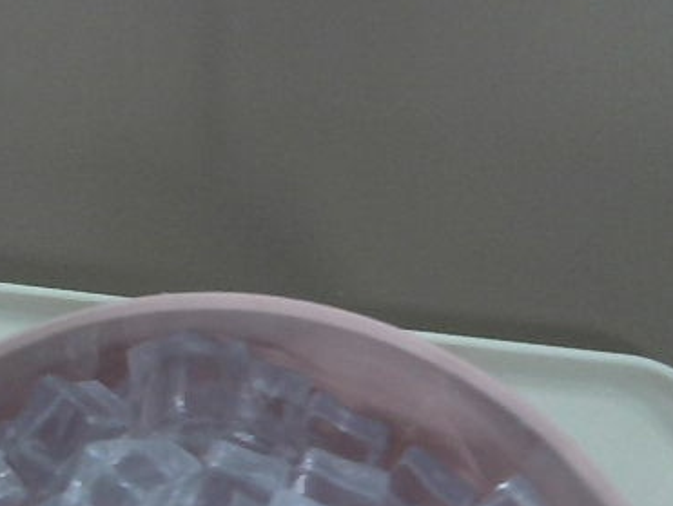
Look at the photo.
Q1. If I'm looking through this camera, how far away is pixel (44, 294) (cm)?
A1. 28.5 cm

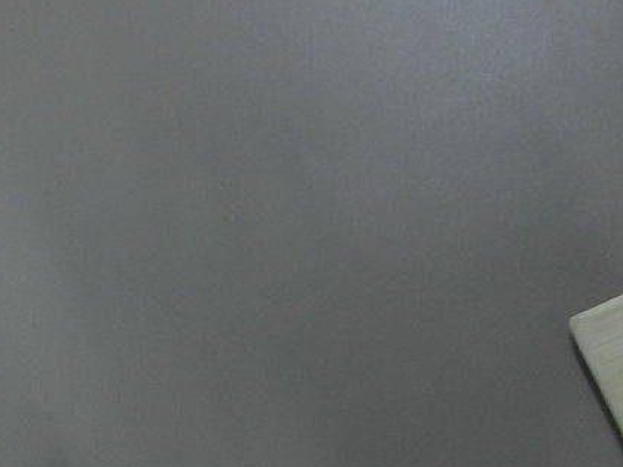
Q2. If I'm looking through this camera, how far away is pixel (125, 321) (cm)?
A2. 35.1 cm

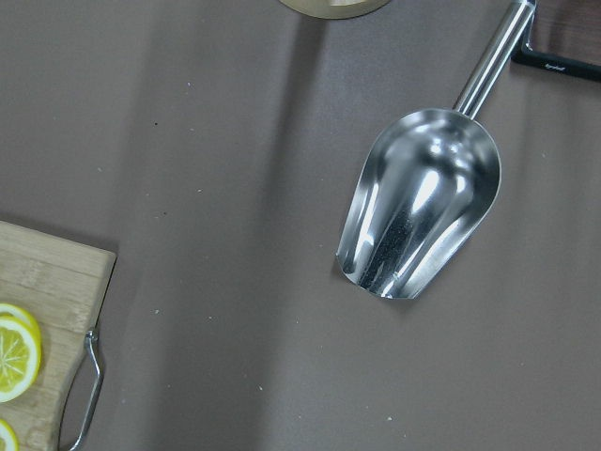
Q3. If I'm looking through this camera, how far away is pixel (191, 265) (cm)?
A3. 35.5 cm

